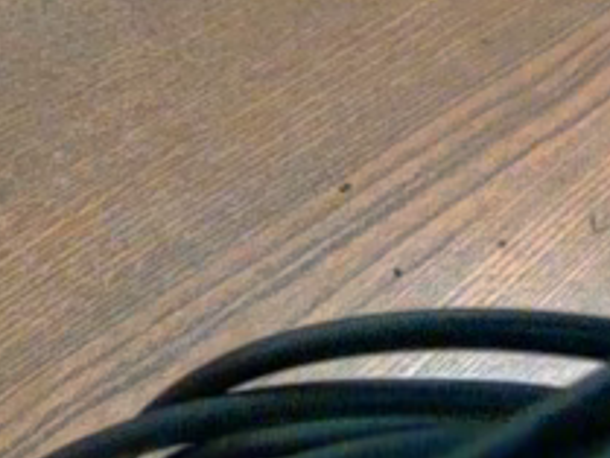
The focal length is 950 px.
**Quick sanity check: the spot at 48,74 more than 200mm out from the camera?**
yes

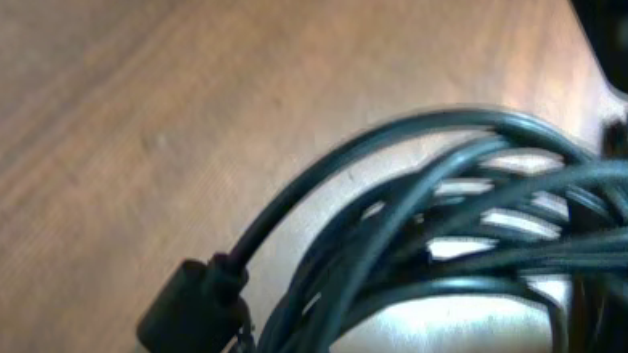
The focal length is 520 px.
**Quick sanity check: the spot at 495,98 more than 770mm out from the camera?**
no

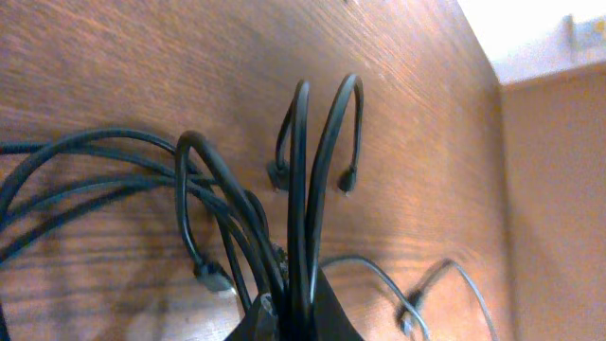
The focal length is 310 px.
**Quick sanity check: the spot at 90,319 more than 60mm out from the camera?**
yes

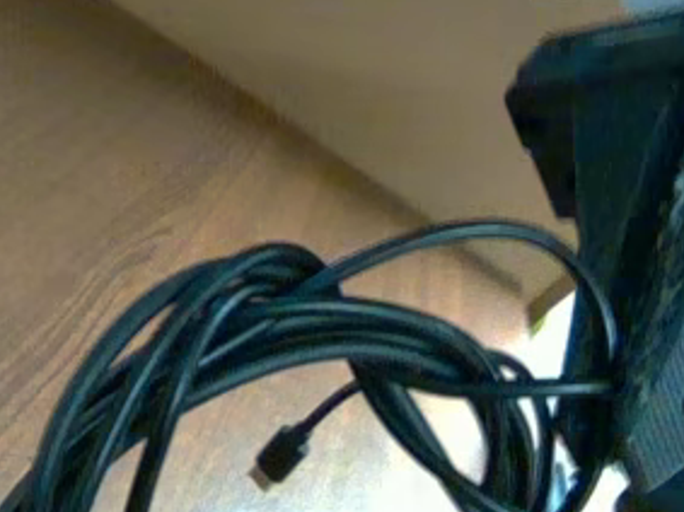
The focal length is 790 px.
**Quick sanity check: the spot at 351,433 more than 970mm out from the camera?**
no

